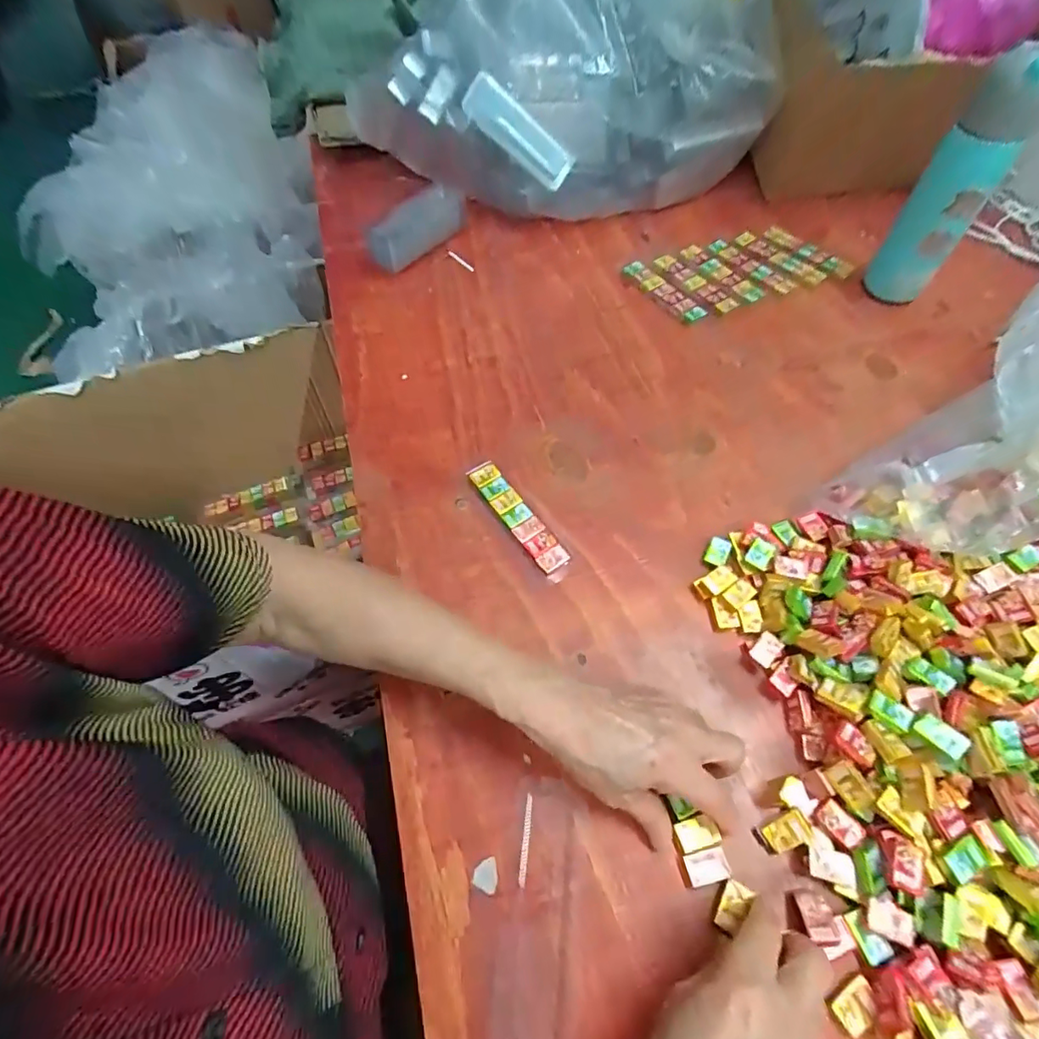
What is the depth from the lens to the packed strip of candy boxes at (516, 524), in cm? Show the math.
Edge pixels: (475, 467), (562, 570)
Real size parallel to the image plane ~ 11.5 cm
Apparent size = sqrt((562 - 475)**2 + (570 - 467)**2) = 135 px
Focal length ~ 530 px
Distance = focal length * real size / apparent size = 530 * 11.5 / 135 = 45.1 cm
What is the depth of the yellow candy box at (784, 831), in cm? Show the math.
Edge pixels: (764, 846), (807, 819)
Real size parallel to the image plane ~ 3.2 cm
Apparent size = sqrt((807 - 764)**2 + (846 - 819)**2) = 51 px
Distance = focal length * real size / apparent size = 530 * 3.2 / 51 = 33.3 cm
